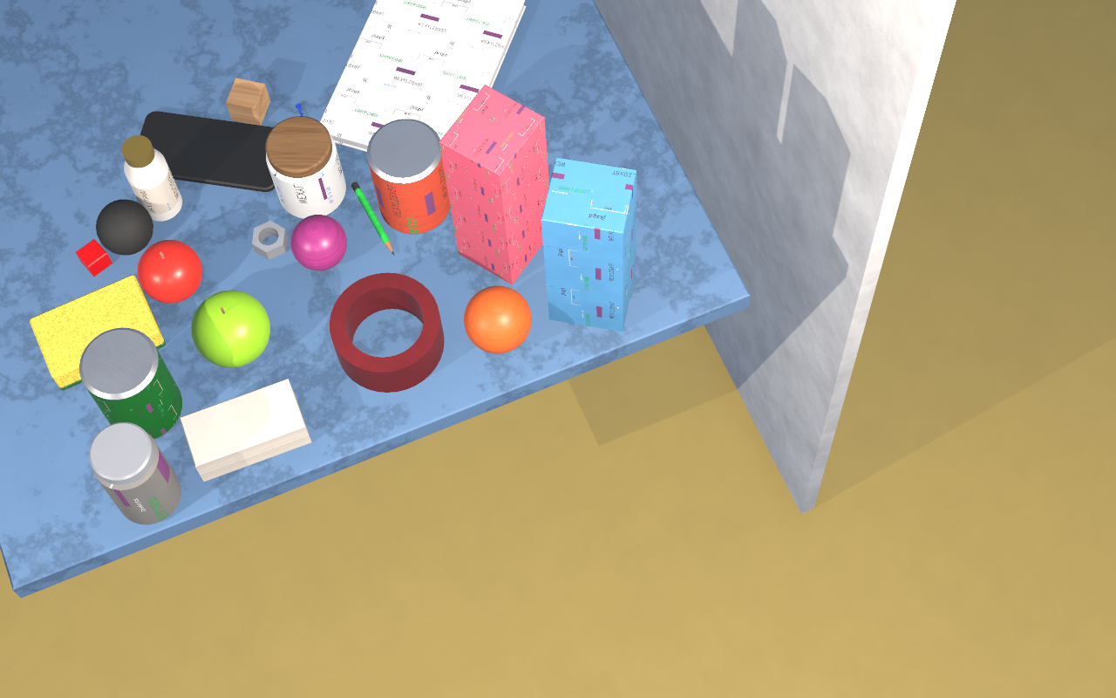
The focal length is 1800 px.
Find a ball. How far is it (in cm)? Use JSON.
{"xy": [497, 319], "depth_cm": 172.8}
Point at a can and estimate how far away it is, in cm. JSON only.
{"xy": [131, 380], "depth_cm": 166.2}
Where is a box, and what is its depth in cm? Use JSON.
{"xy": [497, 182], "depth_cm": 163.5}
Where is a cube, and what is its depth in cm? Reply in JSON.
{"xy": [93, 257], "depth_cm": 181.7}
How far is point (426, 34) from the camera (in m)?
1.932
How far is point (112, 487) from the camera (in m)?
1.628
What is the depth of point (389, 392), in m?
1.768
